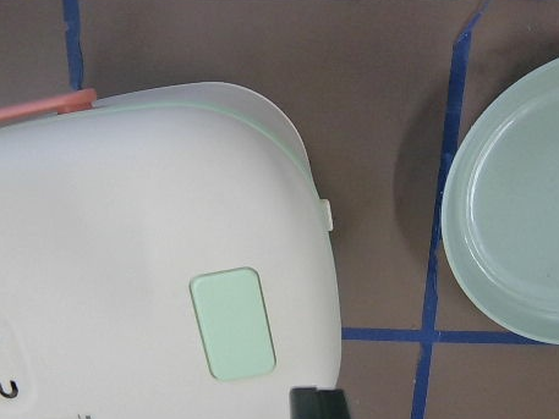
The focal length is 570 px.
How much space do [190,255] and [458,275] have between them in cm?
22.8

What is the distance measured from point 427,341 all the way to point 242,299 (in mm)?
253

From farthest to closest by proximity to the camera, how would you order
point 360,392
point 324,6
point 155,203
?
point 360,392 → point 324,6 → point 155,203

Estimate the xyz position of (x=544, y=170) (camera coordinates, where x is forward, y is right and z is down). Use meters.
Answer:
(0.363, 0.170, -0.025)

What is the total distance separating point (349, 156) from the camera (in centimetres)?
37.4

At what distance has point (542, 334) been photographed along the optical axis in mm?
386

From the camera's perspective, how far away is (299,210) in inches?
8.05

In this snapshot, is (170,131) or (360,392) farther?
(360,392)

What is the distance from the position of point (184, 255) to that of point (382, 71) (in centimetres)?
21.3

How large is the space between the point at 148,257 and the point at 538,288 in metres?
0.296

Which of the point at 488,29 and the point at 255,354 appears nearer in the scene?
the point at 255,354

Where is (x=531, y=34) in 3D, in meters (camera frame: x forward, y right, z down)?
(0.347, 0.154, -0.107)

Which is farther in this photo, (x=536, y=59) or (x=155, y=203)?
(x=536, y=59)

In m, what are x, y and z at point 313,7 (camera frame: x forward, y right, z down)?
(0.346, 0.021, -0.123)

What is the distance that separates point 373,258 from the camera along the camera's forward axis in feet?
1.300

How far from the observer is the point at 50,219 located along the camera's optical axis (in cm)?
19.5

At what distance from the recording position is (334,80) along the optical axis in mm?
359

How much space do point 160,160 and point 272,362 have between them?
86mm

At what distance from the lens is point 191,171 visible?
193 millimetres

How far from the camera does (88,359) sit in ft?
0.695

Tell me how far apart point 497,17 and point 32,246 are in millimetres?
294

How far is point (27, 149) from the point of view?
0.648 ft

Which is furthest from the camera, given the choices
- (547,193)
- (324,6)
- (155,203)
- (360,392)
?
(360,392)
